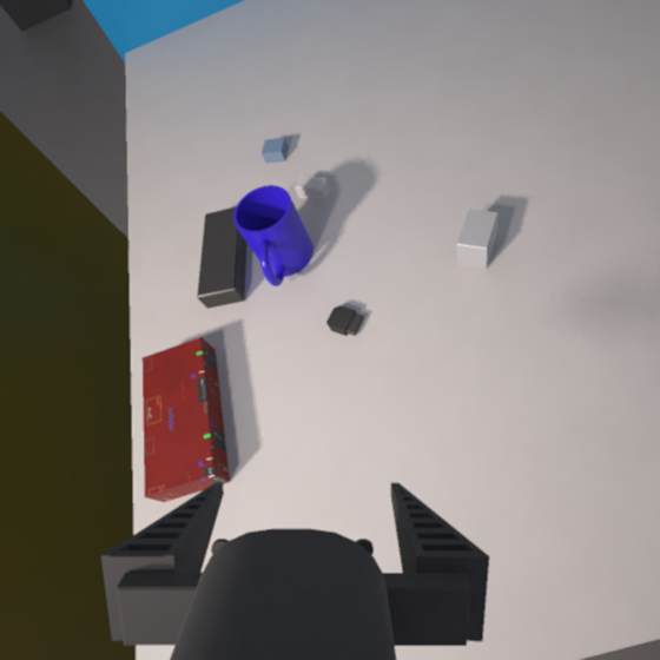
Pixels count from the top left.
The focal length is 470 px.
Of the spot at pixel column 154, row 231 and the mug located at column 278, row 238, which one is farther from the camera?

The spot at pixel column 154, row 231.

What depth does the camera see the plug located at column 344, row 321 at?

50cm.

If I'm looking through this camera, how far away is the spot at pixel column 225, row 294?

54cm.

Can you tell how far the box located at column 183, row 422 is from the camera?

46cm.

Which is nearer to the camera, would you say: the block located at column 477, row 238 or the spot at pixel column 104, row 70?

The block located at column 477, row 238.

